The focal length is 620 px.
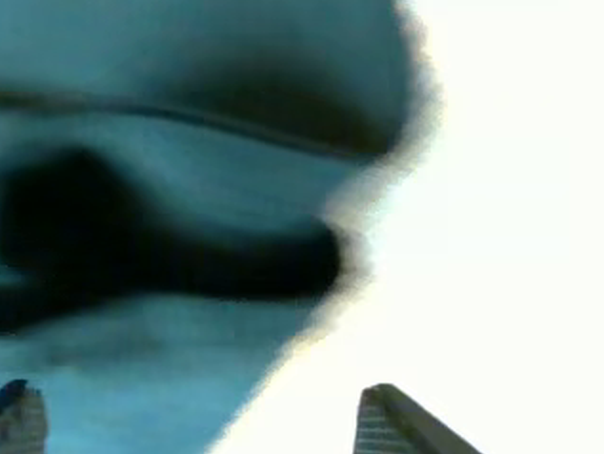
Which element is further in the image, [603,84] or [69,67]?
[69,67]

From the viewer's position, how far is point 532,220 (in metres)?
0.140

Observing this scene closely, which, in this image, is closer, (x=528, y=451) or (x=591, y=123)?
(x=591, y=123)

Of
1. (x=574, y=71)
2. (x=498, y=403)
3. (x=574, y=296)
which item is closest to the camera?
(x=574, y=71)

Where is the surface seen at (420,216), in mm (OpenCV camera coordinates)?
(26, -3, 146)

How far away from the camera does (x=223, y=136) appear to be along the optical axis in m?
0.148

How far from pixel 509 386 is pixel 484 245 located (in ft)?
0.134

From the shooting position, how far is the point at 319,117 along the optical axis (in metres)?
0.141

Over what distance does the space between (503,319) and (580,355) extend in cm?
1.8

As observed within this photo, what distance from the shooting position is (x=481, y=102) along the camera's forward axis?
129 millimetres

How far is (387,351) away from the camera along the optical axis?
0.170 meters

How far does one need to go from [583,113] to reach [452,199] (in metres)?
0.030

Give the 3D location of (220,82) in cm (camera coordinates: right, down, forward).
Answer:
(-1.9, -3.4, 14.3)

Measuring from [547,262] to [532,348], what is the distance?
2.4 cm

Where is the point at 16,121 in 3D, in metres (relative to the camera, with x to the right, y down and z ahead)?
(-0.080, -0.029, 0.161)

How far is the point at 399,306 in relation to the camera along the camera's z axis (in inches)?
6.35

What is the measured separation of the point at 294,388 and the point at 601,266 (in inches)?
3.45

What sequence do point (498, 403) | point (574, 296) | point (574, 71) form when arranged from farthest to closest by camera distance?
point (498, 403)
point (574, 296)
point (574, 71)

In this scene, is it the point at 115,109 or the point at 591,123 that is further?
the point at 115,109

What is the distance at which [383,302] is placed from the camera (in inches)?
6.37

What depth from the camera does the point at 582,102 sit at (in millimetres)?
125

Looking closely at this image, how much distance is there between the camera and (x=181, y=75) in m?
0.145

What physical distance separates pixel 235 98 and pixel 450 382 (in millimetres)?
91
